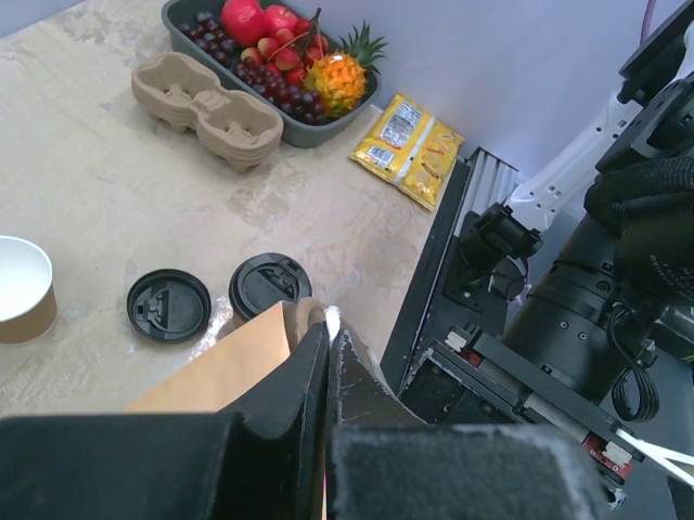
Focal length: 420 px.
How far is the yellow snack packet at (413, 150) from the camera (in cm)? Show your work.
True size: about 16.4 cm
Edge pixels: (374, 124), (448, 174)
Apparent size = sqrt((448 - 374)^2 + (174 - 124)^2) = 89 px
Distance from the camera = focal length * true size / apparent size = 420 * 16.4 / 89 = 77.4 cm
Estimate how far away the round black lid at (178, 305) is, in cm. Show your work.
True size: about 9.0 cm
Edge pixels: (127, 305), (210, 305)
Apparent size = 210 - 127 = 83 px
Distance from the camera = focal length * true size / apparent size = 420 * 9.0 / 83 = 45.5 cm
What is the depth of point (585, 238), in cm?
21.8
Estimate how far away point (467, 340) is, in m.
0.207
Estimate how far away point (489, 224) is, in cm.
61.2
